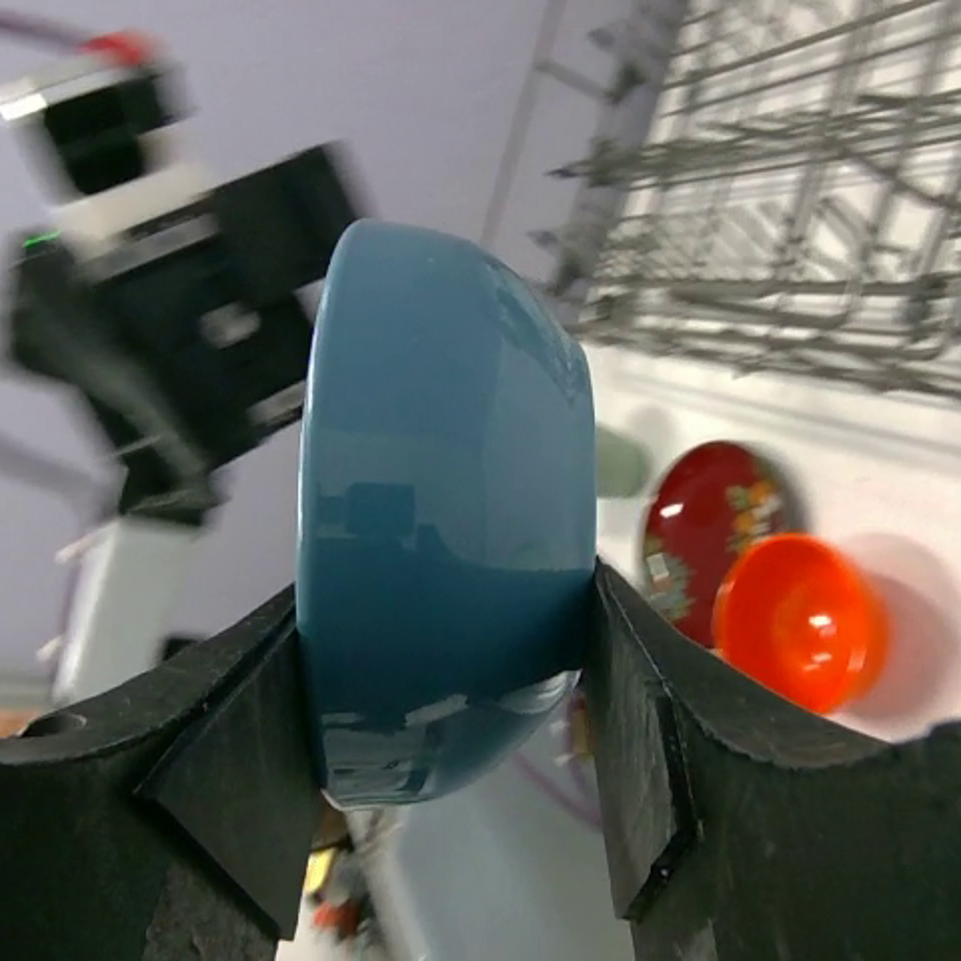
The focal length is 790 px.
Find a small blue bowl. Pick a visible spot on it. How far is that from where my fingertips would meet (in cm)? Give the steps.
Where the fingertips would meet: at (461, 574), depth ≈ 14.9 cm
Small blue bowl: at (445, 521), depth ≈ 10.8 cm
Forward = object depth − fingertip depth = 10.8 − 14.9 = -4.1 cm
Right of the fingertips ≈ -0.1 cm
Down from the fingertips ≈ -1.2 cm
Straight-line distance = √(forward² + right² + down²) = √((-4.1)² + (-0.1)² + (-1.2)²) = 4.3 cm
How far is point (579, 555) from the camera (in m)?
0.123
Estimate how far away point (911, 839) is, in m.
0.034
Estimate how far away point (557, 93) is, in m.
0.798
